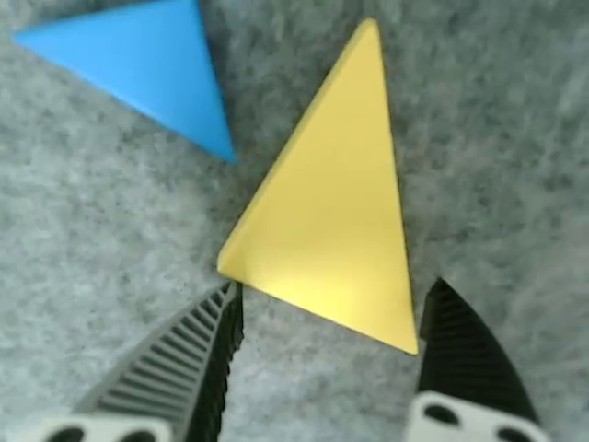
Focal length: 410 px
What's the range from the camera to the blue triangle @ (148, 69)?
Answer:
About 3.4 in.
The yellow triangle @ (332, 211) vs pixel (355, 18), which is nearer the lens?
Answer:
Pixel (355, 18).
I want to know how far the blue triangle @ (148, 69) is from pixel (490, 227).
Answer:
About 3.7 in.
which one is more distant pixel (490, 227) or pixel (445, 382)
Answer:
Pixel (490, 227).
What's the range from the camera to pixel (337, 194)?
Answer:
About 4.1 in.
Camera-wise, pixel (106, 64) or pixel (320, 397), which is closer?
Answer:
Pixel (106, 64).
